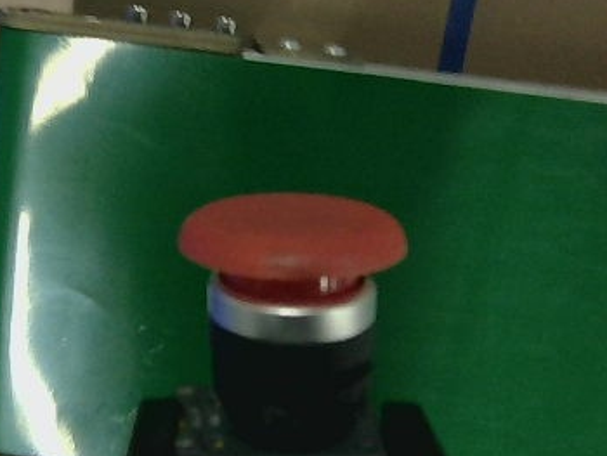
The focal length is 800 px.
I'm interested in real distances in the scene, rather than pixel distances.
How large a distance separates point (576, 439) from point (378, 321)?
0.276ft

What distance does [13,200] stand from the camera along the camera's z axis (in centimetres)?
26.0

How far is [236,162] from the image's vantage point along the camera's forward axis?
0.263 m

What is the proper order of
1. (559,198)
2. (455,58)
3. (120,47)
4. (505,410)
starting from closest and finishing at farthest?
(120,47)
(559,198)
(505,410)
(455,58)

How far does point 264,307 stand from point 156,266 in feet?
0.471

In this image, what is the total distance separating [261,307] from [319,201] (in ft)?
0.109

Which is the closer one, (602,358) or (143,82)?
(143,82)

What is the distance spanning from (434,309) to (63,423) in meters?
0.136

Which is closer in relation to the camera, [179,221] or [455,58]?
[179,221]

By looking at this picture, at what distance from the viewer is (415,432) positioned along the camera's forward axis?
14.8 centimetres

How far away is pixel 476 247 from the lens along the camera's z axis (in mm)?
280

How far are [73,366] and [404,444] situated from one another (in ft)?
0.548

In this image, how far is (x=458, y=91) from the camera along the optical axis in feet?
0.865

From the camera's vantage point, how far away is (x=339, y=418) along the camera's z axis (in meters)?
0.142

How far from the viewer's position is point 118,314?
0.904 ft

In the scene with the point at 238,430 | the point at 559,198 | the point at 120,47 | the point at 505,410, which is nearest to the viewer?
the point at 238,430

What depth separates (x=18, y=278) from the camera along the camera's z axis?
268 mm

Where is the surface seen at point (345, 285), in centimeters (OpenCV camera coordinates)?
(0.7, 1.0, 14.2)

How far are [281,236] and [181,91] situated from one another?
13.1 centimetres

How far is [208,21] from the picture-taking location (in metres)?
0.313

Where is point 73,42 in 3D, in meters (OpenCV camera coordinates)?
(-0.073, -0.059, 0.246)

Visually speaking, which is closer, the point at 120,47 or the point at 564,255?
the point at 120,47

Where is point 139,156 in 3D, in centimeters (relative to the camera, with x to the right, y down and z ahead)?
(-5.4, -2.3, 26.0)
